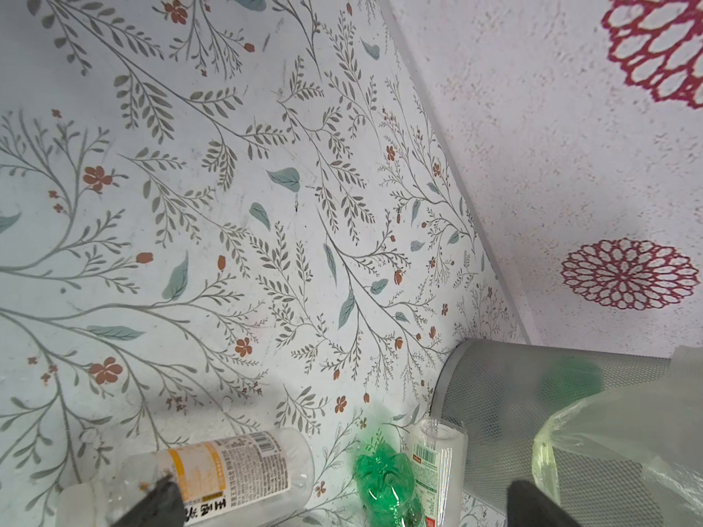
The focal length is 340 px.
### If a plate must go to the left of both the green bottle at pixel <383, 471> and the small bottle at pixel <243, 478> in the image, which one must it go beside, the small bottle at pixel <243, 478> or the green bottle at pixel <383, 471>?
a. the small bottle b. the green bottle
a.

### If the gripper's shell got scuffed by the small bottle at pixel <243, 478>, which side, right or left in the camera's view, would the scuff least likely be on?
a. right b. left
a.

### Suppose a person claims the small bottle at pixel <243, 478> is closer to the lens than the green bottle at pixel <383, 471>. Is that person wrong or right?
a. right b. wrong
a.

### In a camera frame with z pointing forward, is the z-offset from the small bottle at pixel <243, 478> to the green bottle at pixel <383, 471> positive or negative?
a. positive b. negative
a.

